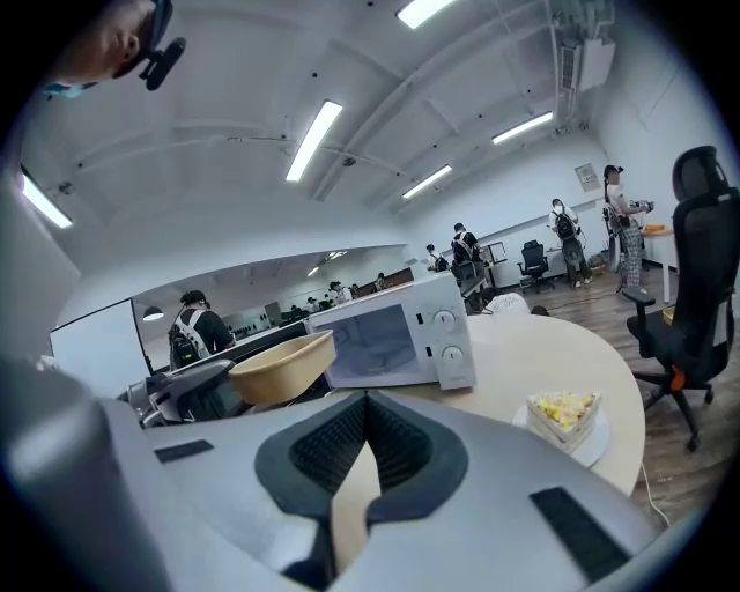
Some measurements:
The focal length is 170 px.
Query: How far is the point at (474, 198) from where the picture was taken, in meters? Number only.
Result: 3.59
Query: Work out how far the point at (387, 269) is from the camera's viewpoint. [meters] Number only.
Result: 5.51
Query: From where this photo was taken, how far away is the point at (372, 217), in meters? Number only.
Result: 4.38
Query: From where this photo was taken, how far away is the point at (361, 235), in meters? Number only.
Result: 4.01
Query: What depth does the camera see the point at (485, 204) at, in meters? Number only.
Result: 3.47
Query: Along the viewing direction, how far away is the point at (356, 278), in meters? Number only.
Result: 5.32
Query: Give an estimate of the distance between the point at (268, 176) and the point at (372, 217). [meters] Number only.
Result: 2.68
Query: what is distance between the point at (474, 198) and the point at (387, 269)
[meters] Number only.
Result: 3.19
